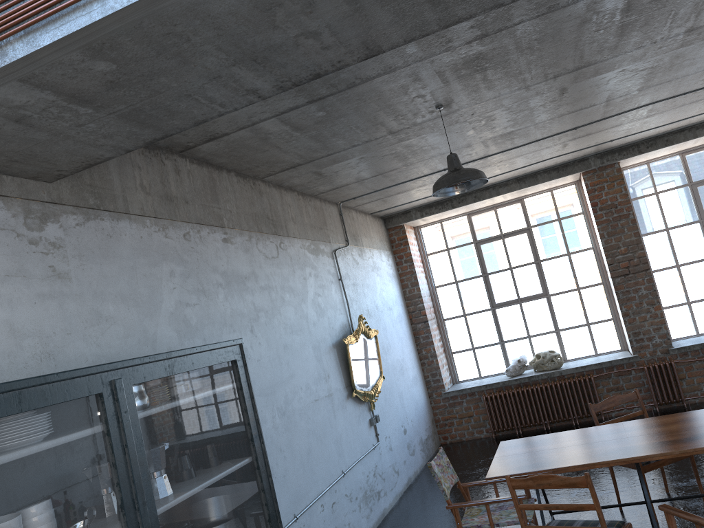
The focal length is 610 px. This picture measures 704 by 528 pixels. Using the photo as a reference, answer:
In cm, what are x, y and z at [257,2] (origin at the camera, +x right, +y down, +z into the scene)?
(-35, -96, 223)

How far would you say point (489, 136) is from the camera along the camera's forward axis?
6.74 metres

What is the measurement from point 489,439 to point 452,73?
6.65 meters

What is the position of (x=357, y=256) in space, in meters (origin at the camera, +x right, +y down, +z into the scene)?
(0.07, -0.10, 8.53)

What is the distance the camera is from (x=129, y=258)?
4.06m

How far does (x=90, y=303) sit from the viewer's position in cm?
363

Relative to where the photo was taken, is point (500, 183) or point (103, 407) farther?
point (500, 183)

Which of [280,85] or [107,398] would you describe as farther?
[280,85]

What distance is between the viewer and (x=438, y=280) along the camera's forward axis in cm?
1092

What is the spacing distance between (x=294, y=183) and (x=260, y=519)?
3921 millimetres

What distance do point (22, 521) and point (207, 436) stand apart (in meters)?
1.23

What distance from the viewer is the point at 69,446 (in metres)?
2.54

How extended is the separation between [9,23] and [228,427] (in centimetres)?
238

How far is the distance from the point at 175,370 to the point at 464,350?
8045 millimetres

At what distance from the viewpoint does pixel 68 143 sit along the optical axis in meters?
3.08

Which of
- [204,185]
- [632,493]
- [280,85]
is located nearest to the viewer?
[280,85]

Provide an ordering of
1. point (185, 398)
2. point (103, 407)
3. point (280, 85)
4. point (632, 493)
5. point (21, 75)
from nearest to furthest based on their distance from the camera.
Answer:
point (21, 75)
point (103, 407)
point (280, 85)
point (185, 398)
point (632, 493)

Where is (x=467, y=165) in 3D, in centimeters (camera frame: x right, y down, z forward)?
(149, -128, 791)

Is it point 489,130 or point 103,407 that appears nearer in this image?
point 103,407

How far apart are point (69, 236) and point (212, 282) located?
1.46 m

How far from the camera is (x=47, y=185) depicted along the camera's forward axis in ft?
11.7

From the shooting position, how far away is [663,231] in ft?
31.8

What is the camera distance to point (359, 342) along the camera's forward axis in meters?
7.44
